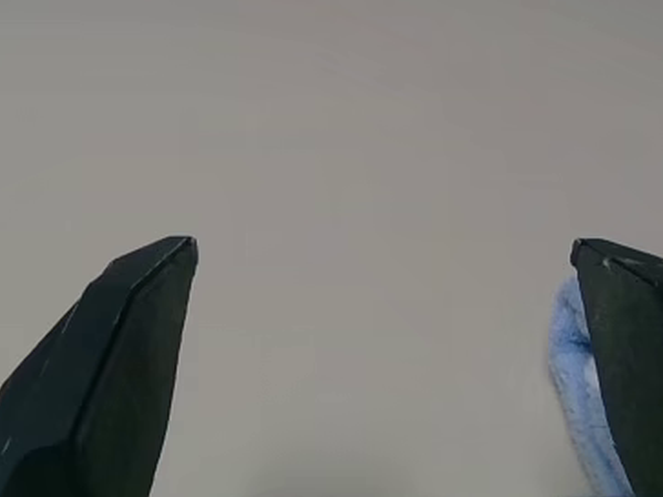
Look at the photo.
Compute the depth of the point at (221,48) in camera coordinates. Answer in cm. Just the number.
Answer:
46.9
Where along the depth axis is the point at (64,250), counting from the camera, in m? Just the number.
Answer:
0.299
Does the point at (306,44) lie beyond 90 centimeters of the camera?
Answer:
No.
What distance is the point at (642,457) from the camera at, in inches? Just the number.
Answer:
3.8
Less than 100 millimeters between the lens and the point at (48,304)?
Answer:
No.
